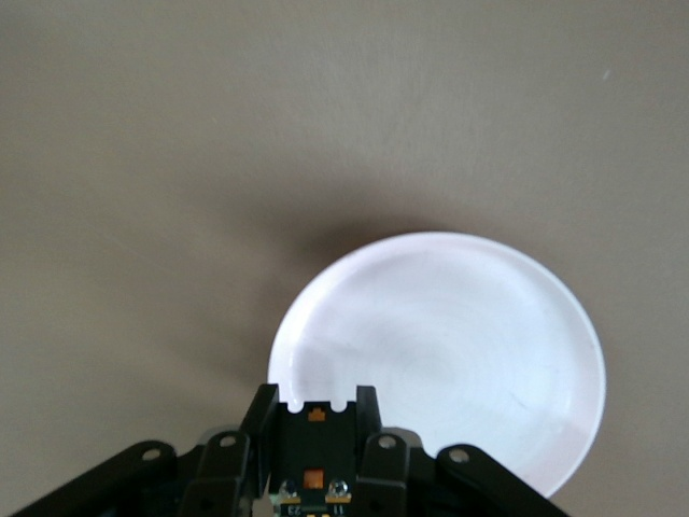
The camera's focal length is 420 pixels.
Q1. How far into the scene is the orange switch at x=313, y=478, counting from the camera (cm)? Answer in a sentence.
A1. The depth at the orange switch at x=313, y=478 is 13.3 cm.

Q2. which one closer to camera, the spot at x=219, y=382 or the spot at x=306, y=464? Answer in a sentence.
A2. Between the spot at x=219, y=382 and the spot at x=306, y=464, the one that comes first in depth is the spot at x=306, y=464.

Q3. Guess how far the plate at x=463, y=367 is from the lens. Report lengths in cm. Answer in a sentence.
A3. The z-distance from the camera to the plate at x=463, y=367 is 24.2 cm.

Q4. Could you estimate how far the spot at x=324, y=147 is from the camera (cm)? Tell me briefly.
A4. The depth at the spot at x=324, y=147 is 22.8 cm.

Q5. Need depth of the spot at x=623, y=298 from the camera. Report lengths in cm. Answer in a sentence.
A5. The camera sees the spot at x=623, y=298 at a depth of 23.1 cm.

